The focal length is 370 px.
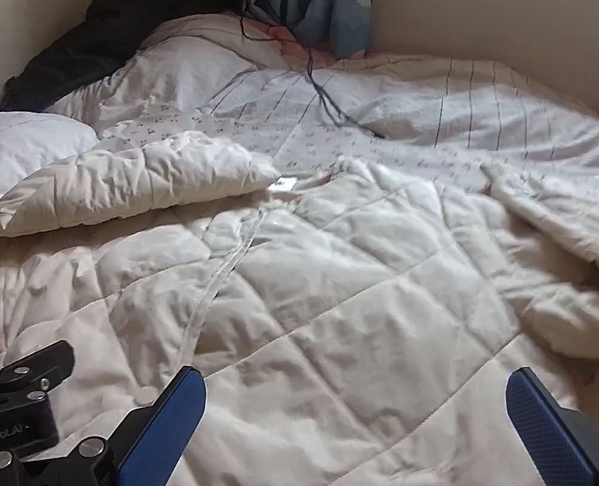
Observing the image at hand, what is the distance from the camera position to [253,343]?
0.657ft

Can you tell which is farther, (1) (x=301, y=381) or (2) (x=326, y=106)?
(2) (x=326, y=106)

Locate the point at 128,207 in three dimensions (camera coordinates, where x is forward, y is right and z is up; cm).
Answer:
(29.3, -14.8, 3.2)

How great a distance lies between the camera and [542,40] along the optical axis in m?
0.71

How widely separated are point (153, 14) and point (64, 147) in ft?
1.47

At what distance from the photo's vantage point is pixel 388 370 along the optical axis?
19.0 centimetres

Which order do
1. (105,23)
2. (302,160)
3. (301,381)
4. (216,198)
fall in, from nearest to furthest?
(301,381), (216,198), (302,160), (105,23)

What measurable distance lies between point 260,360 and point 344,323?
0.178 feet

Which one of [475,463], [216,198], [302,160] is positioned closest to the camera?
[475,463]

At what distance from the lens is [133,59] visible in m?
0.65

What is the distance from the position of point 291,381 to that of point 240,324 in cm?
4.5

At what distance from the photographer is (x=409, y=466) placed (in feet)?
0.49

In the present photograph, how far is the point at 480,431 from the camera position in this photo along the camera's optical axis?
0.16 m

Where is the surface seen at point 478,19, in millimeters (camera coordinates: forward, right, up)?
(746, 435, 593)

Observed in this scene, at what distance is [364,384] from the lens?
0.608 ft

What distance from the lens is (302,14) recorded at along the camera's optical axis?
2.658ft

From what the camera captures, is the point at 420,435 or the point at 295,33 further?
the point at 295,33

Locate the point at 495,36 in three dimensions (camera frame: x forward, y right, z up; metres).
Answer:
(0.749, 0.483, 0.552)

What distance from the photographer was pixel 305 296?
0.736 feet

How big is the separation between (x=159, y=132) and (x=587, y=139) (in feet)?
2.56

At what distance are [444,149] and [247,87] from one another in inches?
15.13

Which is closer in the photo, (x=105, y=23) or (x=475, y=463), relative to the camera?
(x=475, y=463)
